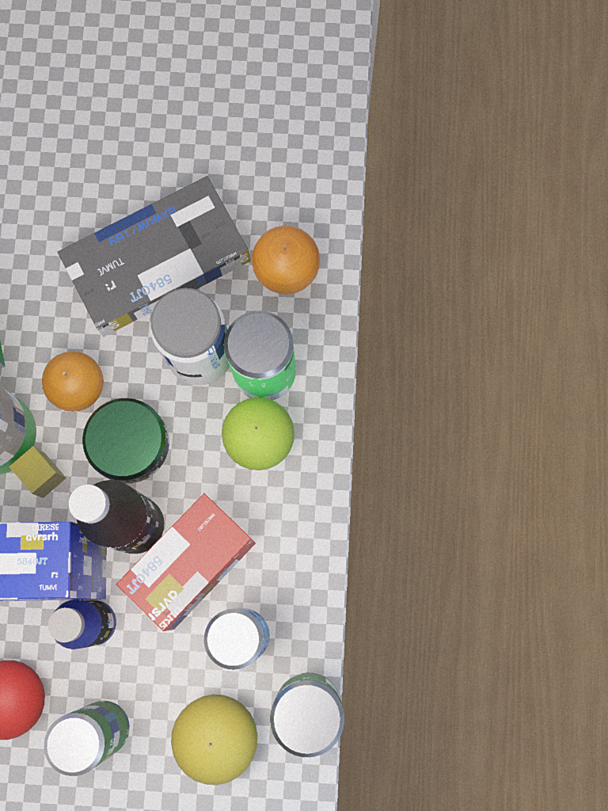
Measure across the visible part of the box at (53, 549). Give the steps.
Real span ≈ 6.7 cm
Endpoints: (53, 522), (53, 599)
Span in the image = 599 - 522 = 77 px
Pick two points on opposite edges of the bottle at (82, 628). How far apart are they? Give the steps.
Real span ≈ 4.3 cm
Endpoints: (82, 599), (82, 647)
Span in the image = 647 - 599 = 48 px
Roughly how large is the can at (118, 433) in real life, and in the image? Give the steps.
Real span ≈ 8.8 cm
Endpoints: (95, 410), (156, 471)
Span in the image = √((156 - 95)² + (471 - 410)²) = 86 px
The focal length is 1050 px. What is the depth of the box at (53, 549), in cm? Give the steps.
Depth = focal length × real span / span in the image = 1050 × 6.7 / 77 = 91.4 cm
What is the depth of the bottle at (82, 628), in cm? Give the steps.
Depth = focal length × real span / span in the image = 1050 × 4.3 / 48 = 94.1 cm
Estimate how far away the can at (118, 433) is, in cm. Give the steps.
Depth = focal length × real span / span in the image = 1050 × 8.8 / 86 = 107.4 cm
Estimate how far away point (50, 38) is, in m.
1.189
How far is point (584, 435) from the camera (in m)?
1.744
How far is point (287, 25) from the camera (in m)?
1.188
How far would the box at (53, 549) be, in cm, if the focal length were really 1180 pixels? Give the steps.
Depth = focal length × real span / span in the image = 1180 × 6.7 / 77 = 102.7 cm
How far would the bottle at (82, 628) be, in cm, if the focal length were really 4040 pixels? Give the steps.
Depth = focal length × real span / span in the image = 4040 × 4.3 / 48 = 361.9 cm
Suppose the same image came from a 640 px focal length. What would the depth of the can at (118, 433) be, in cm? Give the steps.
Depth = focal length × real span / span in the image = 640 × 8.8 / 86 = 65.5 cm
